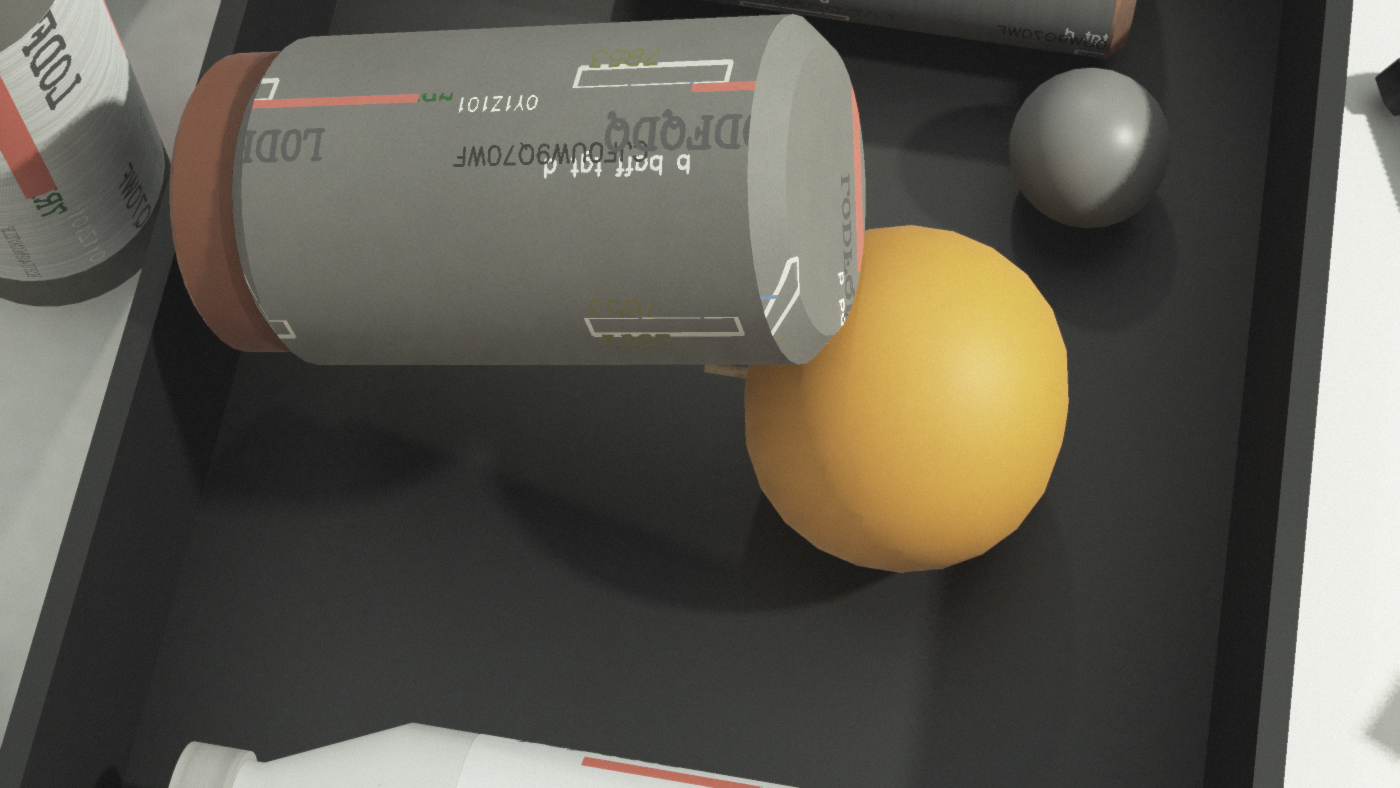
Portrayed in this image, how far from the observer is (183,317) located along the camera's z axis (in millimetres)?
589

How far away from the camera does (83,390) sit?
0.64 metres

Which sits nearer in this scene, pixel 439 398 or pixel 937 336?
pixel 937 336

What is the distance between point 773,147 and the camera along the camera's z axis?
50.6cm

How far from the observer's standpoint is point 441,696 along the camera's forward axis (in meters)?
0.61

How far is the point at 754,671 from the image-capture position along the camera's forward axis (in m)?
0.61

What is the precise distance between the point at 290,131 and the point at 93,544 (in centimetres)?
9.8

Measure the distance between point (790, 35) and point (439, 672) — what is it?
0.599ft

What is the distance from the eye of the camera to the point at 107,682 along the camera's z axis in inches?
22.63

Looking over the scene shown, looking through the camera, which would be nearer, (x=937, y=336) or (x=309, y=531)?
(x=937, y=336)

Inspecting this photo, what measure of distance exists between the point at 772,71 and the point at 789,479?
0.10 meters

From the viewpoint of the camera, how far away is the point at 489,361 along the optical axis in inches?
21.76

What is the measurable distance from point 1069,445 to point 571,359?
0.483 feet

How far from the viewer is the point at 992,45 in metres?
0.68

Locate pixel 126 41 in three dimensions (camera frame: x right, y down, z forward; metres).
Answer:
(-0.153, -0.094, 0.684)

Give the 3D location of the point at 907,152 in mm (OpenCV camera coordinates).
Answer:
(54, -62, 664)

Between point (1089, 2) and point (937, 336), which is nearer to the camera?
point (937, 336)

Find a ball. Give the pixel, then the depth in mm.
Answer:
[1089, 147], 622 mm
